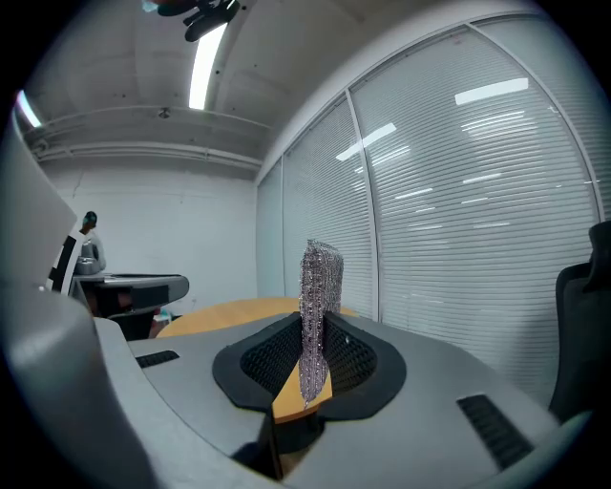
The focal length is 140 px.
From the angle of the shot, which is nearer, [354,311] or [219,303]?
[354,311]

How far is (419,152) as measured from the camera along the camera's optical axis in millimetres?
476

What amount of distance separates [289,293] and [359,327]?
1.386 m

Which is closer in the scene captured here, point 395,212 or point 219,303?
point 395,212

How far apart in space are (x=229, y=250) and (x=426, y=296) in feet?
7.963

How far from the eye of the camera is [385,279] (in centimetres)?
61.9

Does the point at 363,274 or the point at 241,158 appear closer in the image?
the point at 363,274

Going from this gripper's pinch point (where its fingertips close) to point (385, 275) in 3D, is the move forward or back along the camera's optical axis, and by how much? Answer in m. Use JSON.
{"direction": "forward", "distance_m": 0.513}

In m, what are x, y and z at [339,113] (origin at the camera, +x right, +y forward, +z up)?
(0.212, 0.848, 0.952)

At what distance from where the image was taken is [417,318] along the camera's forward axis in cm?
48.3

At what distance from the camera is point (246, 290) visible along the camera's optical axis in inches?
87.13

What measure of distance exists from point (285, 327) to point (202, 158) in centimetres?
263.1

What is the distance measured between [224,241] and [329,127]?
2104mm

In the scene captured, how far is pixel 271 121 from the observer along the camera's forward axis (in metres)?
1.958

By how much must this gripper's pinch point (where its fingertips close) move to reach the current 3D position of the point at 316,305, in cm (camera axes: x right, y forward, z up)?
(1.1, -2.1, 1.4)

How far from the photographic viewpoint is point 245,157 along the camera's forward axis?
1.986m

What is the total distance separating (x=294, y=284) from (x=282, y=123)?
6.669 ft

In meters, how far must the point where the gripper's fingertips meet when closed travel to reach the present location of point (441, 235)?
0.604

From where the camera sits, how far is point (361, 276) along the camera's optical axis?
73.6 centimetres

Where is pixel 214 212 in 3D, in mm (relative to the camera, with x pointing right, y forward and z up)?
(-1547, 2049, 472)

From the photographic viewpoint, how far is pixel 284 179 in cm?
148.6

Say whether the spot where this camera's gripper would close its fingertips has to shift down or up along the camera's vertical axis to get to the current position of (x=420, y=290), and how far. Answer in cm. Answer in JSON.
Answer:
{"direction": "down", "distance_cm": 14.7}

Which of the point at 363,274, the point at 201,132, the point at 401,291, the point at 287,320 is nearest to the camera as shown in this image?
the point at 287,320

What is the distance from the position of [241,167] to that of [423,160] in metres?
2.498

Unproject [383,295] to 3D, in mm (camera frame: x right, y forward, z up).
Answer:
(344, 620, -255)

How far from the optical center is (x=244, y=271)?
223.1cm

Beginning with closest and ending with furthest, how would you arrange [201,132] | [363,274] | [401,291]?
1. [401,291]
2. [363,274]
3. [201,132]
